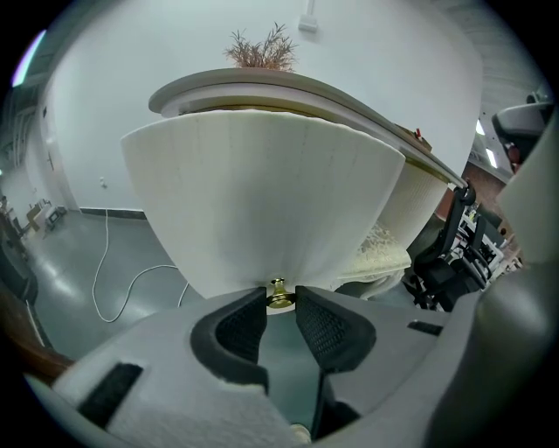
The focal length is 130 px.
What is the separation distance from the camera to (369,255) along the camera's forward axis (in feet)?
1.148

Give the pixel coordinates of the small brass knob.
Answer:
(279, 294)

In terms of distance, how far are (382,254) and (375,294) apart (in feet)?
1.023

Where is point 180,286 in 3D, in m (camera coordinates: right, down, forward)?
(-0.514, 0.335, 0.552)

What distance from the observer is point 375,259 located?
339 millimetres

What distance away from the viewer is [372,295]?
1.698 feet

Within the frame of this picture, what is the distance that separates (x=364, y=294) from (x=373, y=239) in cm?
36.3

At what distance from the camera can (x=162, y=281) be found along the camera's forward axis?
54.0cm

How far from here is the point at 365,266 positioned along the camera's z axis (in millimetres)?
327

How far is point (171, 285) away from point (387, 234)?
3.423 ft

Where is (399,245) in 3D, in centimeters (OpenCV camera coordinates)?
(46.7, 8.9, 39.9)

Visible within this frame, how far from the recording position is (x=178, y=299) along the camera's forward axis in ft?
1.619

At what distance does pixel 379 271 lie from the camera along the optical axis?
0.338m

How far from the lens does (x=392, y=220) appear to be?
49.3 cm
